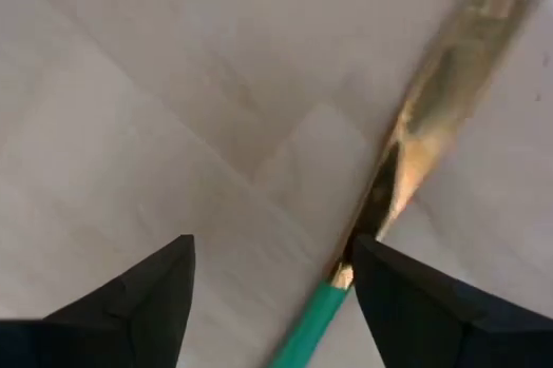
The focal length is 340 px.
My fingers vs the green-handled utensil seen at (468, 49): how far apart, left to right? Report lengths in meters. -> 0.057 meters right.
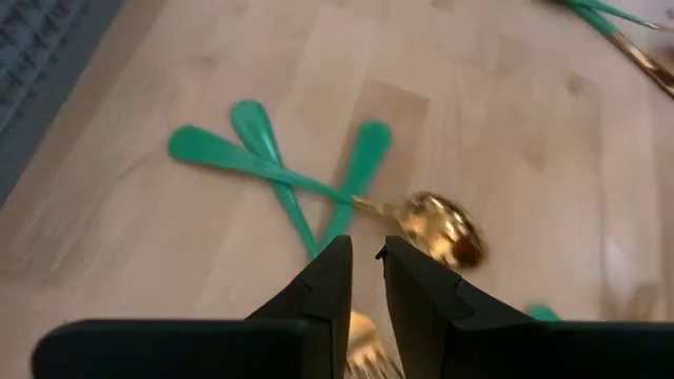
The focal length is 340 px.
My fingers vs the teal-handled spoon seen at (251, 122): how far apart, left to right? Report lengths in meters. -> 0.065 meters left.
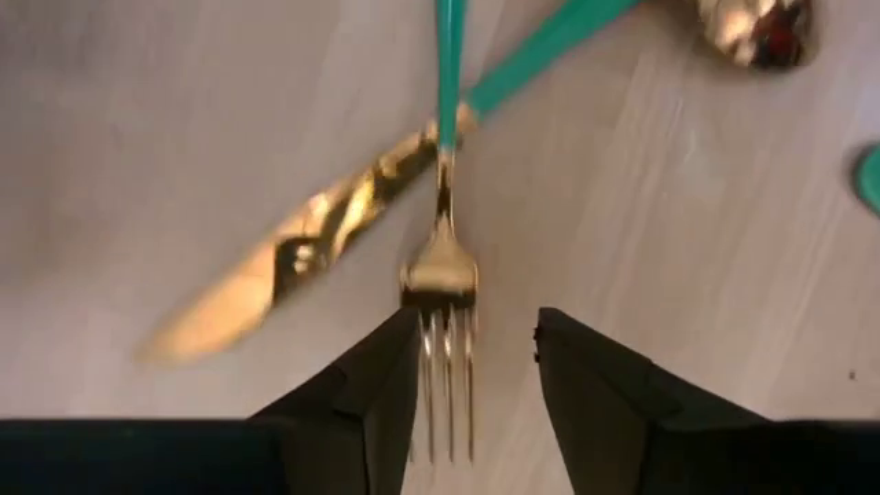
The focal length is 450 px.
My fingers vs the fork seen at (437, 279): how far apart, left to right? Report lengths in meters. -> 0.012 meters left.
